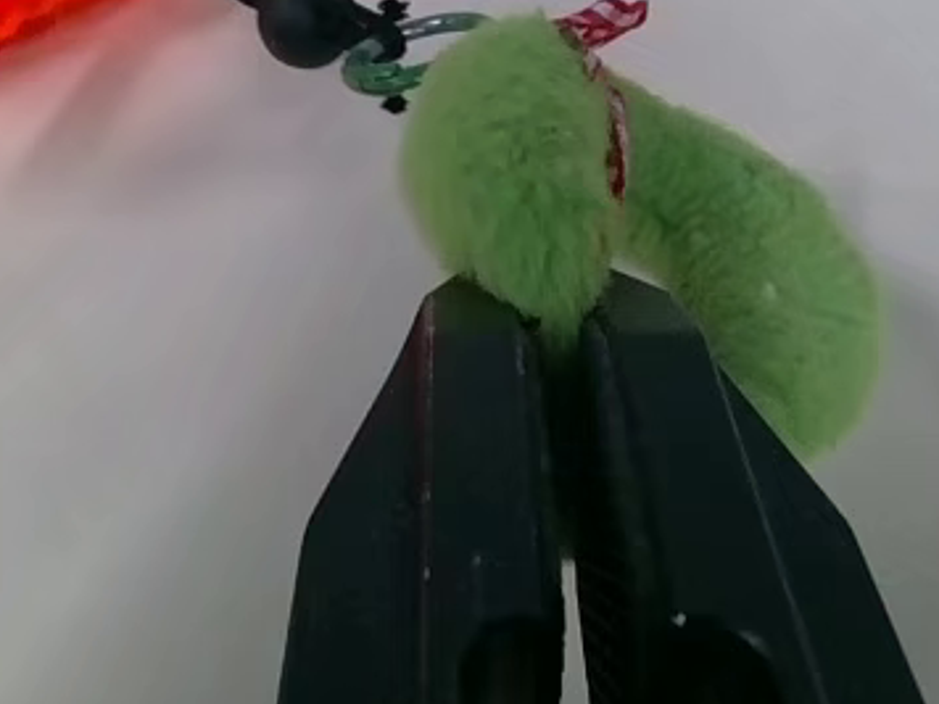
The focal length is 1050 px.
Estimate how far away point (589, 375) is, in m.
0.076
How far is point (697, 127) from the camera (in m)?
0.110
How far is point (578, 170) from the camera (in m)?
0.089
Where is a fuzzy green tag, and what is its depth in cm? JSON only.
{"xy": [668, 225], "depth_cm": 10.6}
